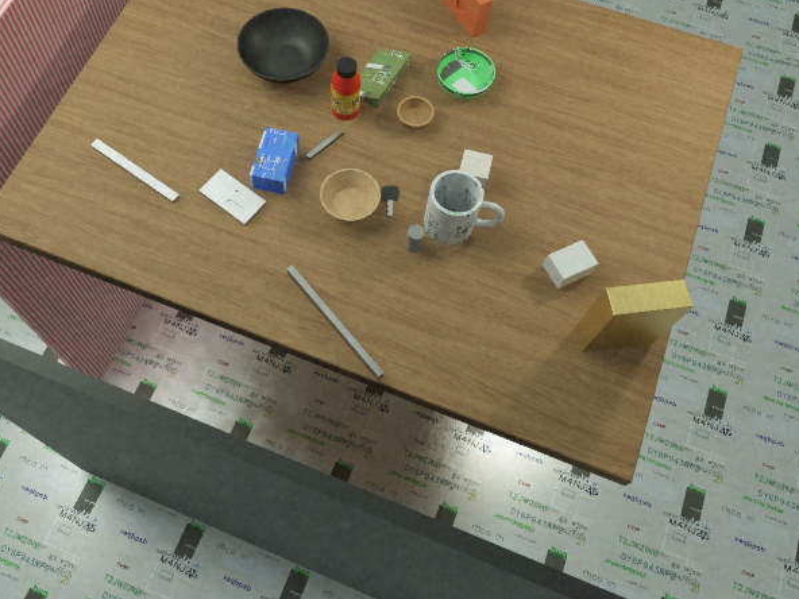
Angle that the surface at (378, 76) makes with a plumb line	68°
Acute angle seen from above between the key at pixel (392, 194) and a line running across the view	88°
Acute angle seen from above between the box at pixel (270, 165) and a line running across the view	78°
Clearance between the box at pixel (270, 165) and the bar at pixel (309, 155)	0.015m
